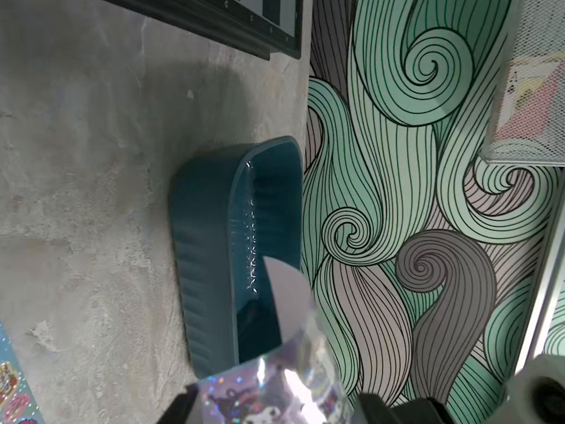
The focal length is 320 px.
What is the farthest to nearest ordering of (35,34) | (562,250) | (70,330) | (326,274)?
(326,274) > (562,250) > (70,330) > (35,34)

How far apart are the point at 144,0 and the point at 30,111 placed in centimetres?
8.9

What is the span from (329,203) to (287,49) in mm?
349

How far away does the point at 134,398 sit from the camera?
25.0 cm

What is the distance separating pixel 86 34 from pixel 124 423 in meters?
0.257

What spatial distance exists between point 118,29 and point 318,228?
51.6cm

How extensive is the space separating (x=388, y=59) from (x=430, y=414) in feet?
1.690

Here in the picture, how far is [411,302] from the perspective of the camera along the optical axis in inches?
24.88

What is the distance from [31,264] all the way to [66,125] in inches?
2.89

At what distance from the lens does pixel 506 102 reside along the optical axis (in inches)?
17.38

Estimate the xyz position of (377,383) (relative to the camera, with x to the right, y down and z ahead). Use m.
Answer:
(0.211, 0.358, 0.697)

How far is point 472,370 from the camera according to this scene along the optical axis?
616 millimetres

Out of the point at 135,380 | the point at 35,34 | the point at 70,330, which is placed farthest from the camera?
the point at 135,380

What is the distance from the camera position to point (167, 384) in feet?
0.938

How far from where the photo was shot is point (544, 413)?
0.514ft

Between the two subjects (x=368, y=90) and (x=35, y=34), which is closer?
(x=35, y=34)

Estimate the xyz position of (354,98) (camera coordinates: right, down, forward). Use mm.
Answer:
(129, -191, 588)

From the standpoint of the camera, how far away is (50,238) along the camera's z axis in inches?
6.97

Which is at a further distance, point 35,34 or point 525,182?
point 525,182

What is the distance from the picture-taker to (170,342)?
28.3 centimetres

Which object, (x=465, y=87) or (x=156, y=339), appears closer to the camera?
(x=156, y=339)

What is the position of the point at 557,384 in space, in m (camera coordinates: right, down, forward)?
(0.134, 0.079, 0.153)

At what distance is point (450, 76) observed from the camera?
0.529 meters
